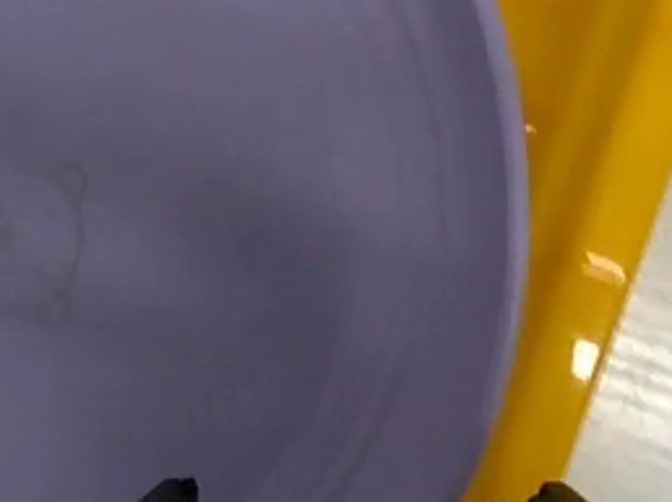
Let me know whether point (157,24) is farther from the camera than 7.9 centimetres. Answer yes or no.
Yes.
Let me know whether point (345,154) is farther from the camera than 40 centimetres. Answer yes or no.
No.
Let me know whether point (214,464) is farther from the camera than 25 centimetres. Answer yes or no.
No.
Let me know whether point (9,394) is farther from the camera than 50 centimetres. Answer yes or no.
No.
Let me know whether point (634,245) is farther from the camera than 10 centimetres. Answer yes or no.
Yes.
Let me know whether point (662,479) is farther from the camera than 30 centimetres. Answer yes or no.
No.
